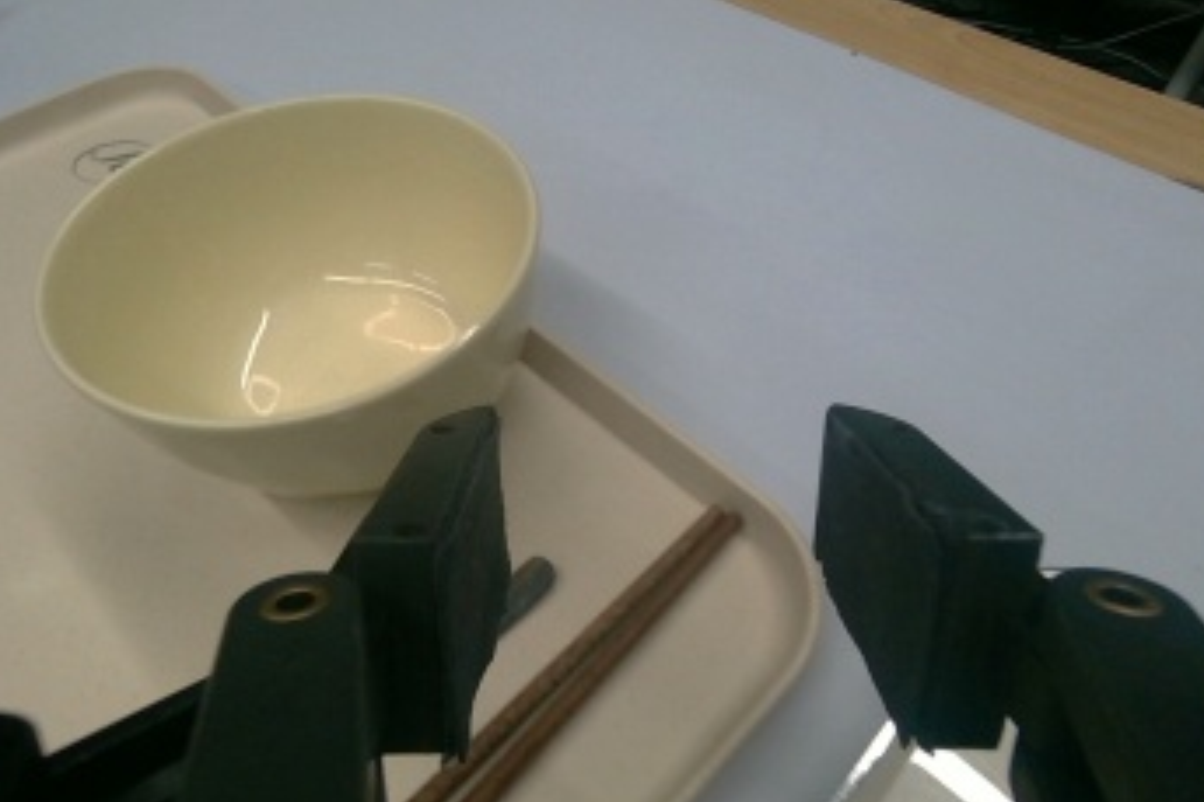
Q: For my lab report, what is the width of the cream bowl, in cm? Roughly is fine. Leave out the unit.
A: 11
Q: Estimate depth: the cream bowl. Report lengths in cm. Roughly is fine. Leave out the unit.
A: 25
